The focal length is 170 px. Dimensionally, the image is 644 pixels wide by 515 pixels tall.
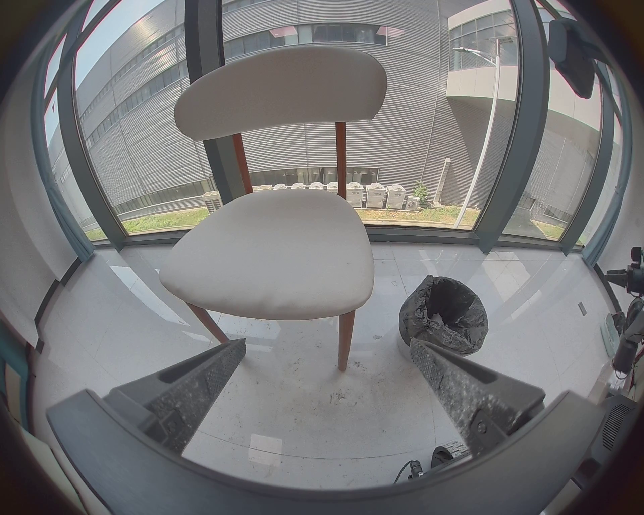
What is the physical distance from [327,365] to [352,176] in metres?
0.830

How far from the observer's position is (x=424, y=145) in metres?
0.671

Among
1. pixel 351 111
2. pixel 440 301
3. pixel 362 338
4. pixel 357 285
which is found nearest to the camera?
pixel 357 285

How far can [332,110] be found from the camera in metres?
0.307

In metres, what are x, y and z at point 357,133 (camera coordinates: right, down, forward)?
(0.159, -0.560, 0.676)

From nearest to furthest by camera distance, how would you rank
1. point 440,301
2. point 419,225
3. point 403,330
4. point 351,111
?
point 351,111 < point 403,330 < point 440,301 < point 419,225

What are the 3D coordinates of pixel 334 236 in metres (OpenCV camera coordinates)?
(0.021, -0.036, 0.295)

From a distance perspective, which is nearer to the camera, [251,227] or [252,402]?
[251,227]

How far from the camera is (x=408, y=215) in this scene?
93.5 cm

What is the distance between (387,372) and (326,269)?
1.605 feet

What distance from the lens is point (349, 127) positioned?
2.180 ft

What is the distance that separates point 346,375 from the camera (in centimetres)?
49.7

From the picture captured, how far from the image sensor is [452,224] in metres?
0.945

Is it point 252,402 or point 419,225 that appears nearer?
point 252,402

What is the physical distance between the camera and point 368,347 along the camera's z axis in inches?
22.03

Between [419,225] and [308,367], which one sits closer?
[308,367]

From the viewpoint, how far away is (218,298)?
0.705 feet

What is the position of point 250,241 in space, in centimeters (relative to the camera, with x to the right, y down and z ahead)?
(-12.6, -2.8, 29.3)

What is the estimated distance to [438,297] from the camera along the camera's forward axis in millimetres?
483

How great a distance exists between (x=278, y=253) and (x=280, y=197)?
0.711ft

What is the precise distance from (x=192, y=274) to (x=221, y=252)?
0.198 ft

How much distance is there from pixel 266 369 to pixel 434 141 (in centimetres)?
119.3

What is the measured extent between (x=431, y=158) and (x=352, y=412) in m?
1.103
